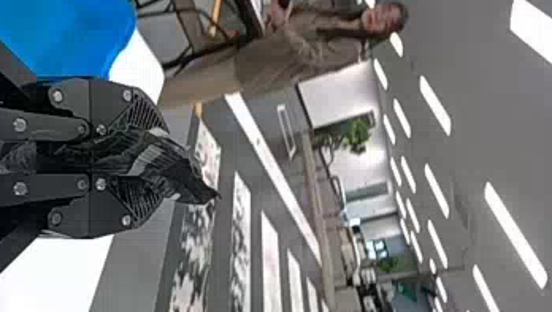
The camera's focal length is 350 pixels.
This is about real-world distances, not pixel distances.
Report the point-to-point distance between the point at (529,265) and the point at (495,41). -> 245 cm
For the point at (438,73) and the point at (495,41), how much farther from the camera is the first? -> 201 cm
The point at (529,265) vs the point at (521,97), which is nearer the lens? -> the point at (521,97)
How far is the point at (438,73) to the point at (521,97)? -> 240 cm
Tell me how far into the scene the point at (205,263) sits, measured from the camera. -> 239 cm
Tell me the distance from the viewpoint to the point at (549,209). -> 316 cm
Can you measure the point at (508,29) to the point at (549,209)? -> 172 cm
